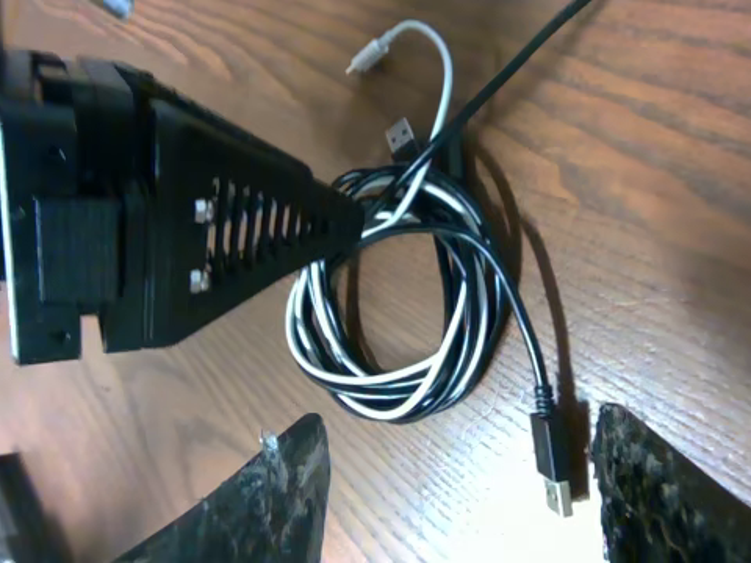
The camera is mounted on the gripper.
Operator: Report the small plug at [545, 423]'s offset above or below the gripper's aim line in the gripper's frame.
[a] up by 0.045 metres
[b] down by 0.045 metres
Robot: b
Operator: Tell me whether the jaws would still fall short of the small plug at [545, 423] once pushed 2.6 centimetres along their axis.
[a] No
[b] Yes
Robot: b
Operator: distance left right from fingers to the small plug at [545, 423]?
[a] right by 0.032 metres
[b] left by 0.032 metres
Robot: a
